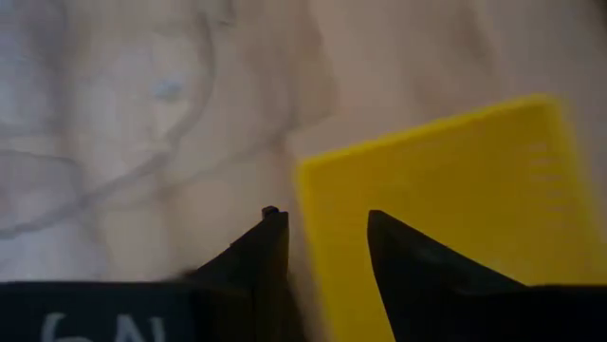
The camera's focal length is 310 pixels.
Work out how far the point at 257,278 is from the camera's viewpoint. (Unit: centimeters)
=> 6.1 cm
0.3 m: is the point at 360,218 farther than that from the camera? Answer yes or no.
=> no
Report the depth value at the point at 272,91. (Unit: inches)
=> 9.2 in
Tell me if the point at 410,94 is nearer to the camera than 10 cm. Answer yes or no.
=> no
